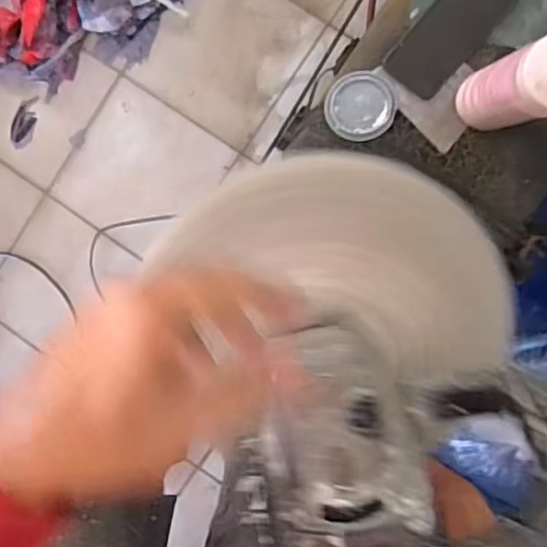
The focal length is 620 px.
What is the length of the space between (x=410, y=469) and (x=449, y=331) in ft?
0.343

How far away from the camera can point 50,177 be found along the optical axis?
1230mm

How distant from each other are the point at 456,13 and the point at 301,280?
59.3 centimetres

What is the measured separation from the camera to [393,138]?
34.34 inches

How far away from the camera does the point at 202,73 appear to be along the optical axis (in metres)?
1.217

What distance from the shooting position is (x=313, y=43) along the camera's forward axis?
47.76 inches

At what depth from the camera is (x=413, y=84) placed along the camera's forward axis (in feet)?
2.831

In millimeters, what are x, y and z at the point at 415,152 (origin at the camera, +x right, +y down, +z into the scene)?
(182, -167, 877)

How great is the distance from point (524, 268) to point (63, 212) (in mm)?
848

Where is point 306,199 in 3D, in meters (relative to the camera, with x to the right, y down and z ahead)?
(0.018, -0.049, 0.407)

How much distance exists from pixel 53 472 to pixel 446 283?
0.287m

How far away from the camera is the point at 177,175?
124.8 centimetres

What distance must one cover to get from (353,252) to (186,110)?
899mm

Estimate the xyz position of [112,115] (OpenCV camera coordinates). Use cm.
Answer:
(-33.8, -33.0, 122.3)

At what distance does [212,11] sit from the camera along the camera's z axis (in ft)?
3.891

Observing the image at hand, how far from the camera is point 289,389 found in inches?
14.82

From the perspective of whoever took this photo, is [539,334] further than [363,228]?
Yes

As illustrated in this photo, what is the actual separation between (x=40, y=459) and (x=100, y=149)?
1.073 meters

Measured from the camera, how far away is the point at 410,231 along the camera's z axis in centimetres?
42.0
